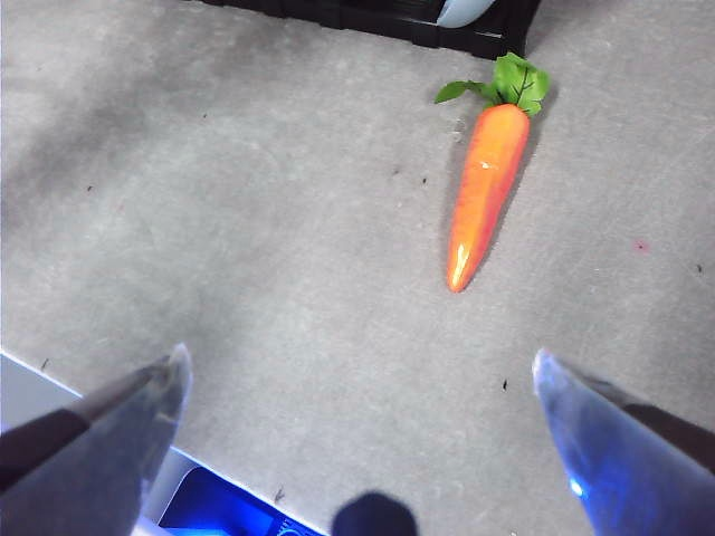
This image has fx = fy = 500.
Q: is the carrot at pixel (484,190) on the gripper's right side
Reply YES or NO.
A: YES
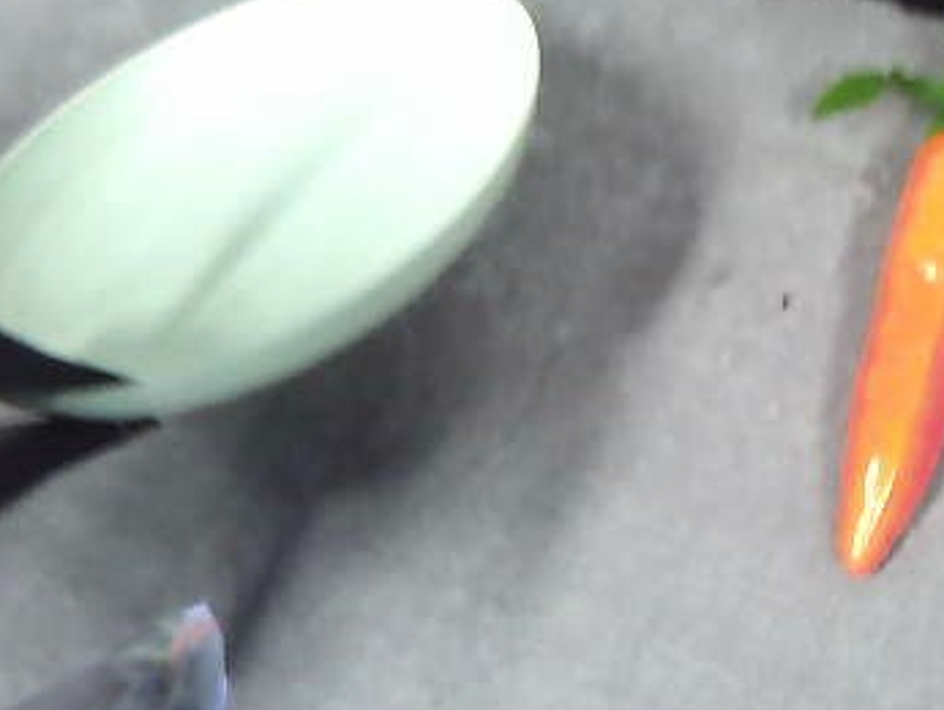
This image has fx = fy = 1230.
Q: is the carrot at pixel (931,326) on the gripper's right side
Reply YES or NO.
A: YES
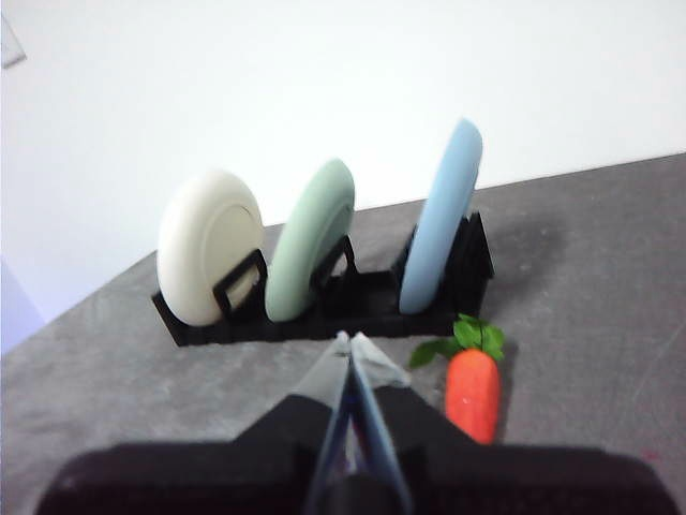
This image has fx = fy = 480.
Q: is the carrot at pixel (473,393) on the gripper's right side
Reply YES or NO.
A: YES
